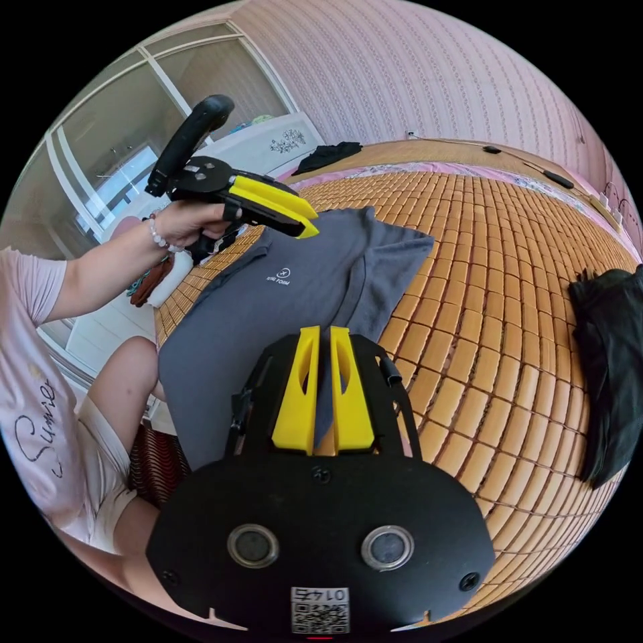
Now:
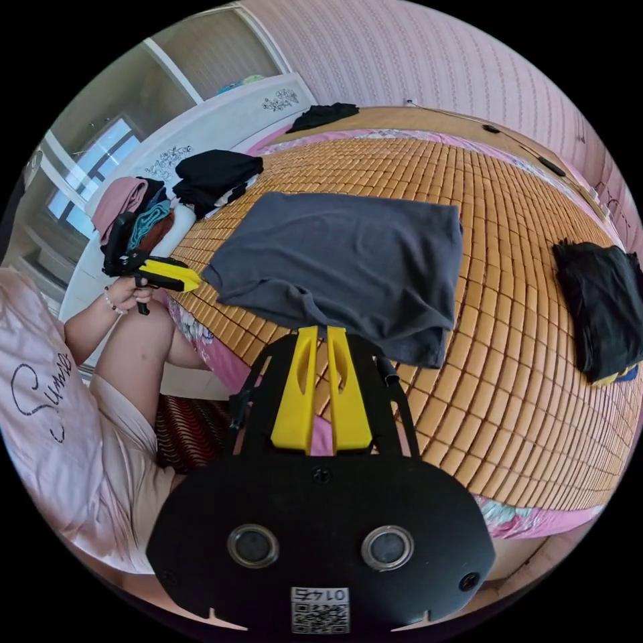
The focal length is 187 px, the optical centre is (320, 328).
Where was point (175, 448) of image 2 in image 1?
[142, 476]
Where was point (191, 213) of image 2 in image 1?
[189, 259]
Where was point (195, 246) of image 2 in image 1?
[185, 292]
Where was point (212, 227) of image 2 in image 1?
[201, 275]
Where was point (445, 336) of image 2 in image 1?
hidden
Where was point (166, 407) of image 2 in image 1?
[143, 439]
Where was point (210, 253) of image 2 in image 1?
[191, 304]
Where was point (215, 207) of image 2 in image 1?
[208, 254]
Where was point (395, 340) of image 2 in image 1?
hidden
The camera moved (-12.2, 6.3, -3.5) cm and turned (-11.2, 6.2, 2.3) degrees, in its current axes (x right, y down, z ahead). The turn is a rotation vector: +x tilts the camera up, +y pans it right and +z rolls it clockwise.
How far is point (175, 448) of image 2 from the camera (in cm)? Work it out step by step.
In image 1: (142, 476)
Lens distortion: too large to triangulate
Estimated depth ≈ 28.5 cm
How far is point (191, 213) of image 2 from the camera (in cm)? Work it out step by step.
In image 1: (189, 259)
Lens distortion: too large to triangulate
Estimated depth ≈ 55.0 cm
